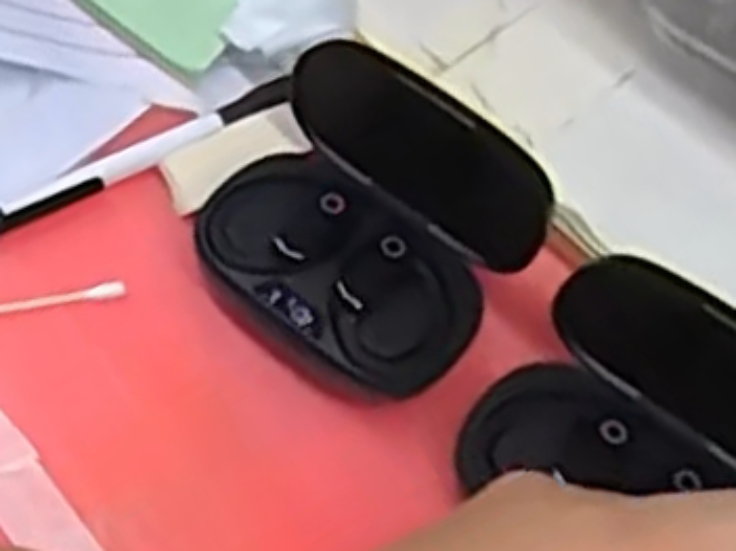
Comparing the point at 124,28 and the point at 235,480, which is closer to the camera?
the point at 235,480

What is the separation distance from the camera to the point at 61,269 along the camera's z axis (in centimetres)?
42.6

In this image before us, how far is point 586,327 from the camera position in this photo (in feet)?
1.327

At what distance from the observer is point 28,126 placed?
17.88 inches

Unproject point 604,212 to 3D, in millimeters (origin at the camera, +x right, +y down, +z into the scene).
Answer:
(74, -20, 467)

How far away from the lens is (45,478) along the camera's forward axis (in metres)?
0.391

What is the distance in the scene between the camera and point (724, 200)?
1.572 feet

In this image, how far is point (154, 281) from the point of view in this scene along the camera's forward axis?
43.3cm

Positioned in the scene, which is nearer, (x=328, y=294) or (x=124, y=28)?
(x=328, y=294)

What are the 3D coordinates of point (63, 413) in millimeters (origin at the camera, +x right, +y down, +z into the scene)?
(-89, 41, 408)

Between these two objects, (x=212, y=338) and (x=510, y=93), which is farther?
(x=510, y=93)

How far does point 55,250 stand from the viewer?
42.9cm

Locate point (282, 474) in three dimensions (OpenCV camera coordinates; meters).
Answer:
(-0.025, 0.058, 0.411)

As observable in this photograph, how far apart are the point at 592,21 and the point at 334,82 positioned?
0.132 meters

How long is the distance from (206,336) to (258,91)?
9.6 cm

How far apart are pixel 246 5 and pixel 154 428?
0.152m

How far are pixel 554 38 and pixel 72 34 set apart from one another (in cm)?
16.7

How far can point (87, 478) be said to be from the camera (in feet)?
1.314

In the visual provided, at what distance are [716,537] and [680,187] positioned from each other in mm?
190

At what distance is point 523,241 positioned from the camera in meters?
0.421

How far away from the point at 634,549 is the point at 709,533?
1.7 cm
